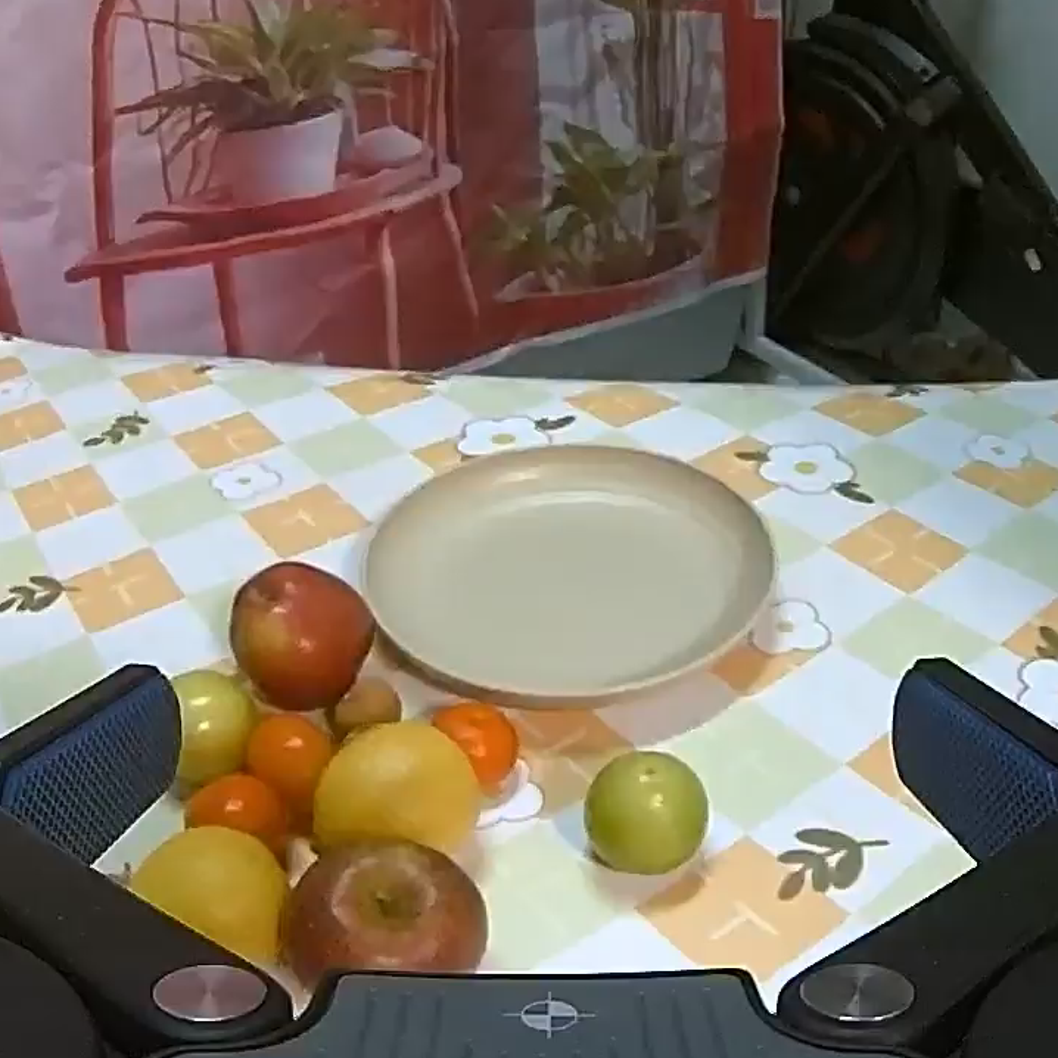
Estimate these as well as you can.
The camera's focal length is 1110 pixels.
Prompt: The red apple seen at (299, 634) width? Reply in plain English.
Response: About 0.060 metres across.

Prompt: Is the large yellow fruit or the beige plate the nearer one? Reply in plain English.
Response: The large yellow fruit sits closer.

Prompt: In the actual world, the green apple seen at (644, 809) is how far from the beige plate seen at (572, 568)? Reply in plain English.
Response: Just about 0.188 metres.

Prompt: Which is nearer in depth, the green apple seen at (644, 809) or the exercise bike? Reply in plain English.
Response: The green apple is the nearer one.

